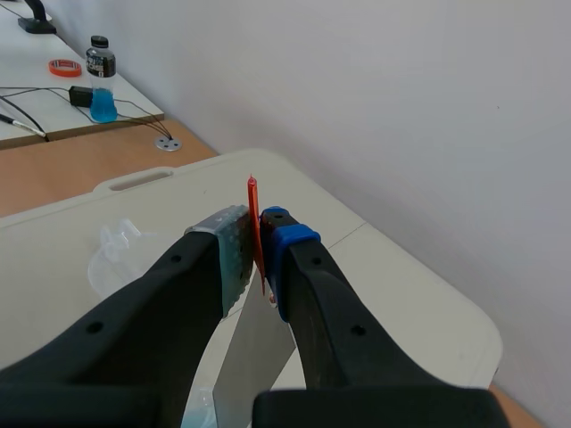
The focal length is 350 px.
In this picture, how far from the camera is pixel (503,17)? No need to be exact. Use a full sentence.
Pixel (503,17) has a depth from the camera of 50 cm.
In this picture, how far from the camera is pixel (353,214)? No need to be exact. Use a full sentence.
Pixel (353,214) has a depth from the camera of 63 cm.
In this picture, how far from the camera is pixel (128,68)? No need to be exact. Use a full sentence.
Pixel (128,68) has a depth from the camera of 119 cm.
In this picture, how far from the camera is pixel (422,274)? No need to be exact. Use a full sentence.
Pixel (422,274) has a depth from the camera of 56 cm.
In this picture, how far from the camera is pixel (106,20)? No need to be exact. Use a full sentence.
Pixel (106,20) has a depth from the camera of 117 cm.
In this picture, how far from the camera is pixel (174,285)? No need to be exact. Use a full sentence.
Pixel (174,285) has a depth from the camera of 8 cm.
